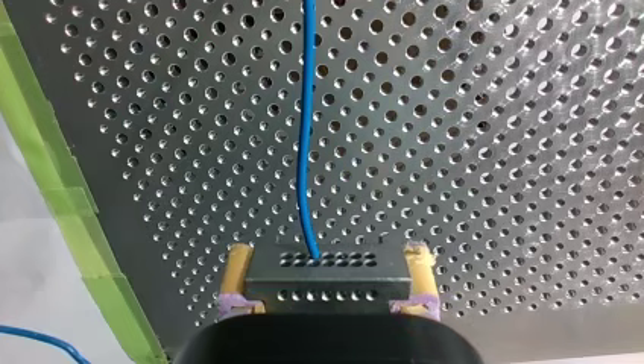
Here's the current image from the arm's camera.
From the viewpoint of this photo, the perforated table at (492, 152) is 325 millimeters away.
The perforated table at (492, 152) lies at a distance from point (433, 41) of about 90 millimeters.
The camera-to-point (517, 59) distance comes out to 294 millimeters.
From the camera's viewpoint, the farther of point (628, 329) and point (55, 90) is point (628, 329).
